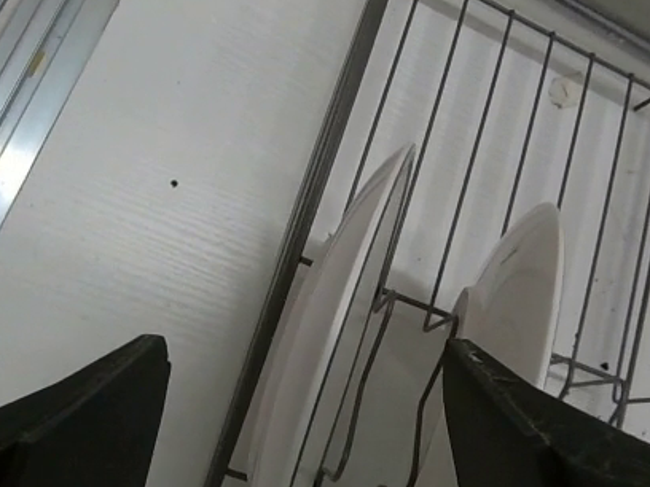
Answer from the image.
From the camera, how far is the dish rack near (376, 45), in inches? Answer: 14.9 in
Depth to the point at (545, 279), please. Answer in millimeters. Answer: 194 mm
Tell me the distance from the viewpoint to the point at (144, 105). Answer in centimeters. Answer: 33.3 cm
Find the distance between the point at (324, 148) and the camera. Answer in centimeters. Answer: 35.4 cm
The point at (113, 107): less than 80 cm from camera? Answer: yes
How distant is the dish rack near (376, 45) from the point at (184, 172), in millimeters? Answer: 140 mm
